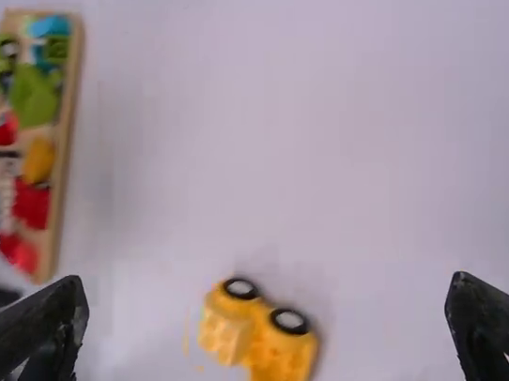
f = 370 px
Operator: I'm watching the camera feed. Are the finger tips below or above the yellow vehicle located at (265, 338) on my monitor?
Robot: above
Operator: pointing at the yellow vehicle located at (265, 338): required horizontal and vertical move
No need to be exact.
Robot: left: 0 cm and down: 16 cm
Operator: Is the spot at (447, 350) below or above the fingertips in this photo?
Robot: below
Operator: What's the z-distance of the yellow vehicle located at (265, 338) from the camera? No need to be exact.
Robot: 26 cm
